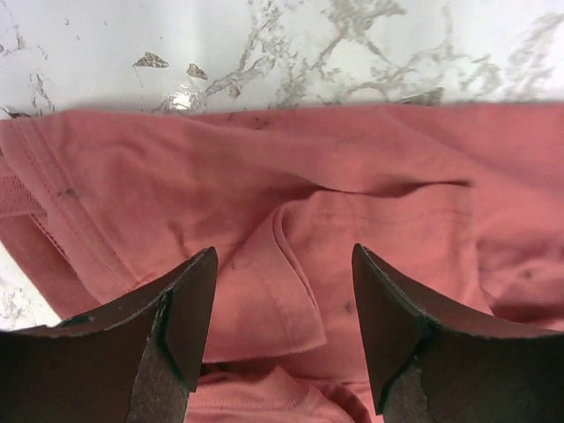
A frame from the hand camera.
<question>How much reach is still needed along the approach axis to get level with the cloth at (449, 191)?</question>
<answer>The cloth is 3.8 centimetres ahead.</answer>
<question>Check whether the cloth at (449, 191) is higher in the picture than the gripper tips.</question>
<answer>Yes.</answer>
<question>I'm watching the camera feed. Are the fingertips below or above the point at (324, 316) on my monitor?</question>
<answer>In the picture, the fingertips are above the point at (324, 316).</answer>
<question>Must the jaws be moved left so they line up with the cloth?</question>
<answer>No</answer>
